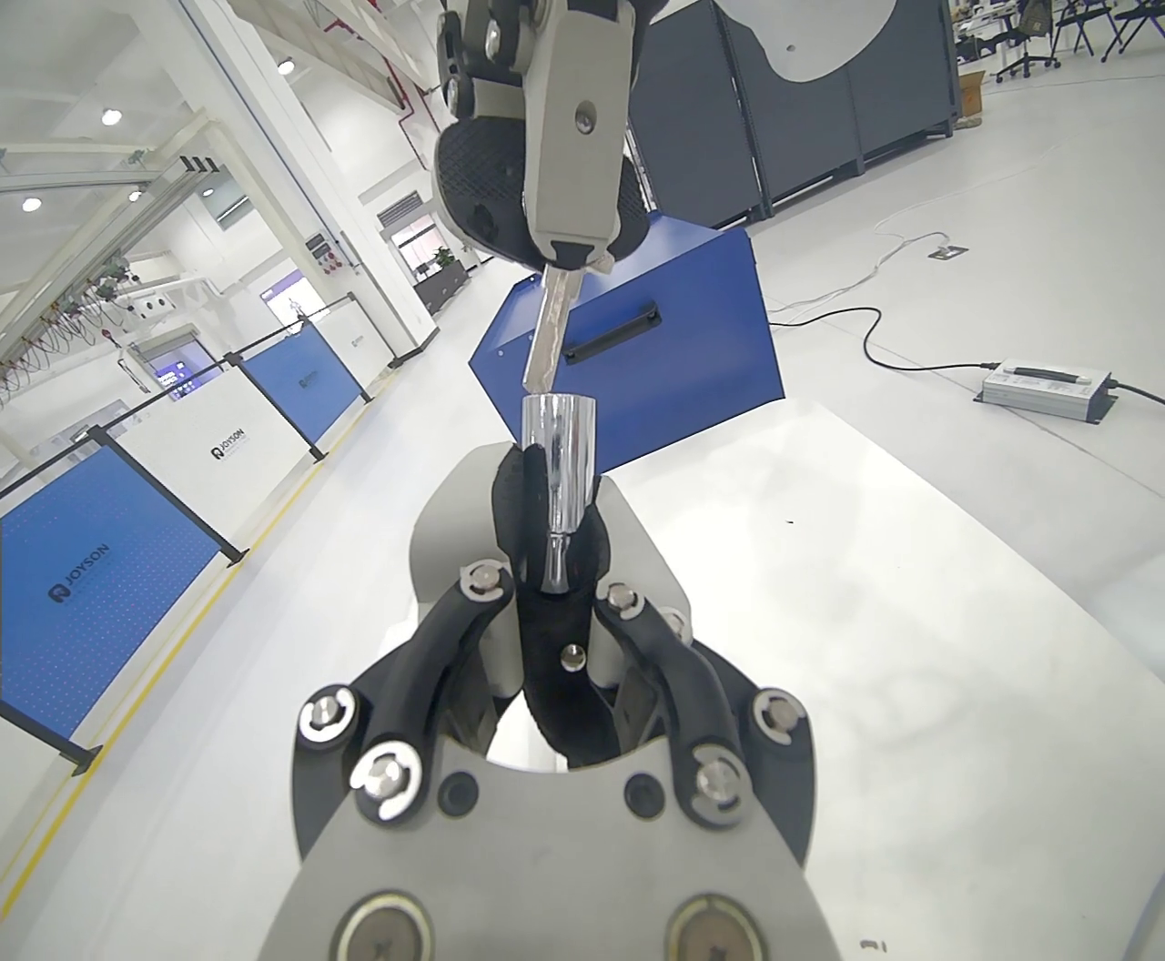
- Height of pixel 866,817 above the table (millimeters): 0
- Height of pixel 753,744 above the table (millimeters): 256
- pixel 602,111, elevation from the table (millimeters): 345
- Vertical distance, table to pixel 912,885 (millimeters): 0
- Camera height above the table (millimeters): 333
